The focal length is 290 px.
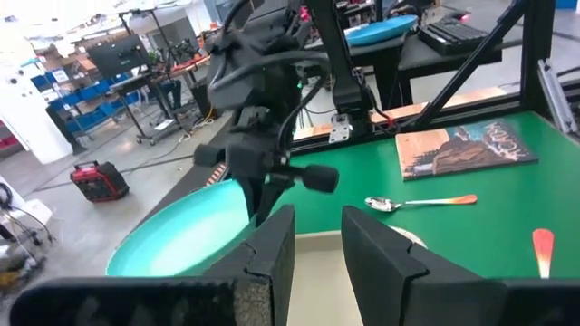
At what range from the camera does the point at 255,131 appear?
0.356 metres

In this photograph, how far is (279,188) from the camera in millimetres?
359

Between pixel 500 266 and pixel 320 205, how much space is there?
32.4cm

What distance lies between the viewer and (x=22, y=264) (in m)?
2.570

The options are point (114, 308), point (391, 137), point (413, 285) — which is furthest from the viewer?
point (391, 137)

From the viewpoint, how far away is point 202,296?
35 mm

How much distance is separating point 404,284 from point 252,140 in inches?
11.92

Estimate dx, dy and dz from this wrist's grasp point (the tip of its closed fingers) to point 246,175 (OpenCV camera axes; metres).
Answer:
(-0.064, -0.009, 0.235)

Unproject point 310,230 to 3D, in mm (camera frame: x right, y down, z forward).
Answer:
(33, 123, 563)

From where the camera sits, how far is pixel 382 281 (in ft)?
0.232

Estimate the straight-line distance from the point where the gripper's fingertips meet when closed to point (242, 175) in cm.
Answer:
25.0

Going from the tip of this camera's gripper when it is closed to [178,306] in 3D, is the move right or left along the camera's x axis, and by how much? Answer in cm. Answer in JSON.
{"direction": "left", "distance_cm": 2.4}

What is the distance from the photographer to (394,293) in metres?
0.065

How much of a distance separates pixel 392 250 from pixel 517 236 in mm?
506

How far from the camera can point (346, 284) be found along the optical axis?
44.0 centimetres

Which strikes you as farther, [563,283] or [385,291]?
[385,291]

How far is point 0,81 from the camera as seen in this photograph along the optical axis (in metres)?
4.374

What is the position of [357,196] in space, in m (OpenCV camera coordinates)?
(0.136, 0.063, 0.620)

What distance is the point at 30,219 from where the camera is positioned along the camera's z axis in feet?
9.919

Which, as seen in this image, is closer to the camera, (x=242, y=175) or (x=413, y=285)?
(x=413, y=285)

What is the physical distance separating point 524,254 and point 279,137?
0.394 m

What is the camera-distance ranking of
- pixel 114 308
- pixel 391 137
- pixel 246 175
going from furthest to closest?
pixel 391 137
pixel 246 175
pixel 114 308

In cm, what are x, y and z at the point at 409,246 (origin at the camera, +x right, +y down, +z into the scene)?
(2.9, 2.0, 7.3)

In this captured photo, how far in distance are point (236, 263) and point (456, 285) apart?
0.042m

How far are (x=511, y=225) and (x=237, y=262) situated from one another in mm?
551

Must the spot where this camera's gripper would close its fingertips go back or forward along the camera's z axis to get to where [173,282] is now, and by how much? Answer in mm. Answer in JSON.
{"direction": "back", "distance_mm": 74}

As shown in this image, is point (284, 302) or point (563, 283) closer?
point (563, 283)
